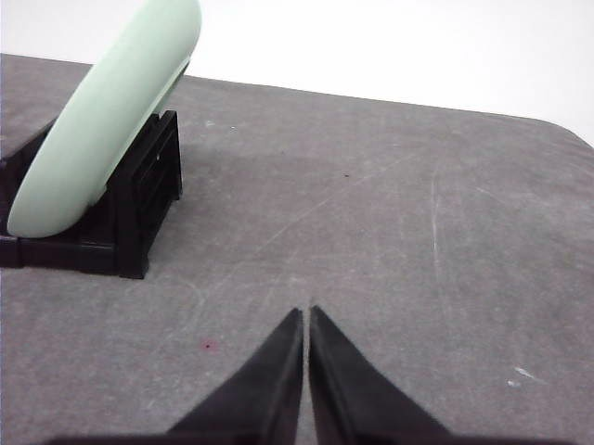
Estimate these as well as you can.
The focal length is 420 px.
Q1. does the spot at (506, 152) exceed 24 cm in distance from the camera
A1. Yes.

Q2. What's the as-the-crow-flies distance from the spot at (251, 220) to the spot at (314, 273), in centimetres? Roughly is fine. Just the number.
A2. 8

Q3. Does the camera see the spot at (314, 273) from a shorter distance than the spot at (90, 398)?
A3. No.

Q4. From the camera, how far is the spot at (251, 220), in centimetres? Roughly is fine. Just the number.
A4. 36

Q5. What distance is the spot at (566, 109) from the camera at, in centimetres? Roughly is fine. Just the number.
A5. 70

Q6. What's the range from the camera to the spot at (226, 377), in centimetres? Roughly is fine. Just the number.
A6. 23

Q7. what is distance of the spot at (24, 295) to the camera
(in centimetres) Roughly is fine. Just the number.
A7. 26

